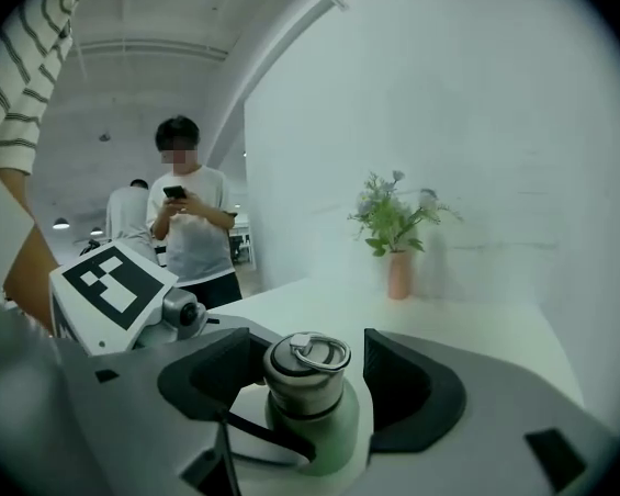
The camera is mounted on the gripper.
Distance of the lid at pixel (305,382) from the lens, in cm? 6.9 cm.
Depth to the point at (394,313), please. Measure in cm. The point at (394,313) sits about 35.8 cm away.
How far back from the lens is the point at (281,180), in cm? About 81.3 cm from the camera.
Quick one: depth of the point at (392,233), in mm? The camera is 394 mm from the point at (392,233).
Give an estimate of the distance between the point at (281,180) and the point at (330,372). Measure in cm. Approximately 86.2 cm.
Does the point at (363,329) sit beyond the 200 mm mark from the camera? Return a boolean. True
